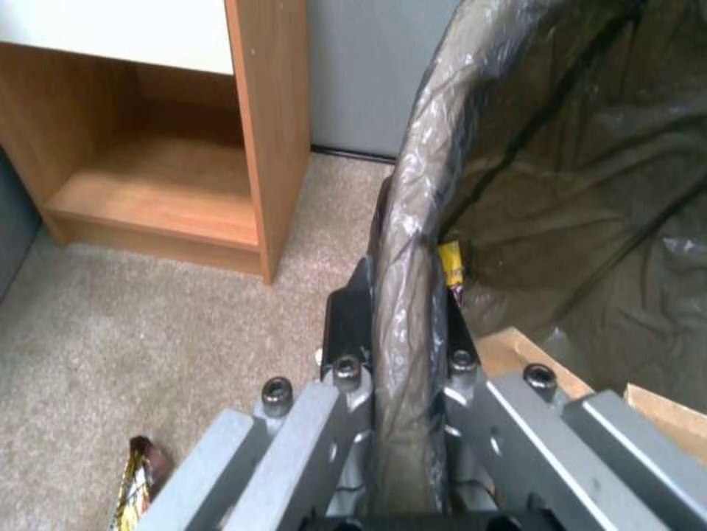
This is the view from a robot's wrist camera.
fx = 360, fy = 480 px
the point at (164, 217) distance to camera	619 millimetres
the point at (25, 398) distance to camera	502 millimetres
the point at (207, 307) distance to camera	609 millimetres
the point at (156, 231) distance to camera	607 millimetres
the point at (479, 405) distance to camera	93 millimetres
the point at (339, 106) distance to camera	764 millimetres
